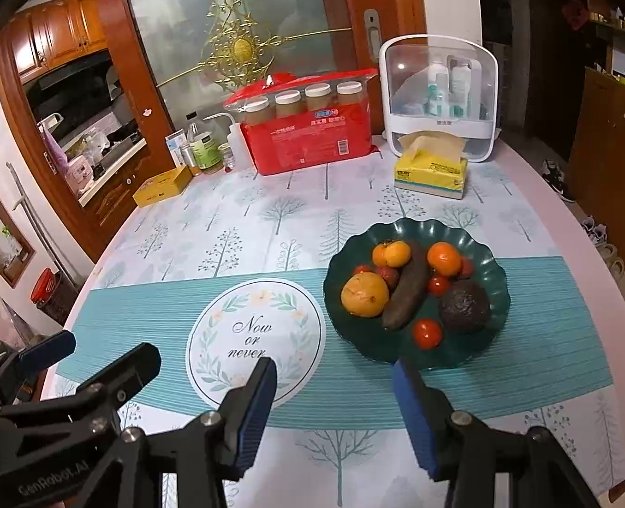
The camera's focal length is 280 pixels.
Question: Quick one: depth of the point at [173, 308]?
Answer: ~42.1 cm

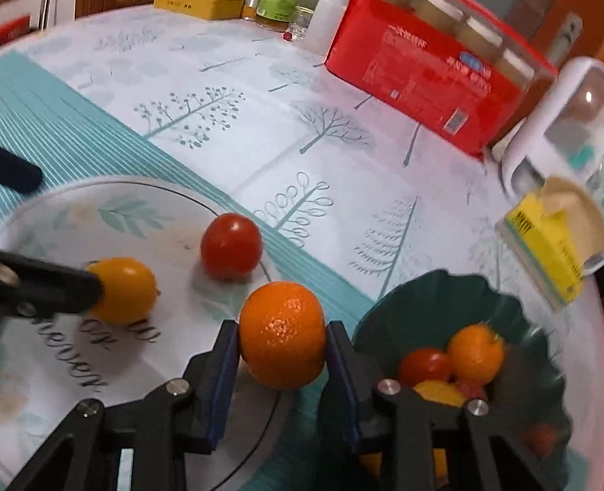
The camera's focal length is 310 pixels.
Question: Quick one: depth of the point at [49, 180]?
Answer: ~14.9 cm

